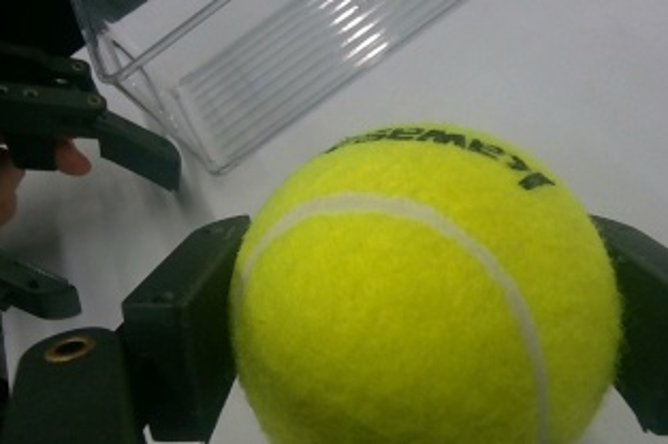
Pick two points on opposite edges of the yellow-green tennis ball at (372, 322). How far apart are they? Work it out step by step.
Real span ≈ 6.3 cm
Edge pixels: (232, 335), (619, 300)
Span in pixels = √((619 - 232)² + (335 - 300)²) = 389 px
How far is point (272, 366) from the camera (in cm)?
6.9
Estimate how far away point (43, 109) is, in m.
0.197
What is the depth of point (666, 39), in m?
0.197
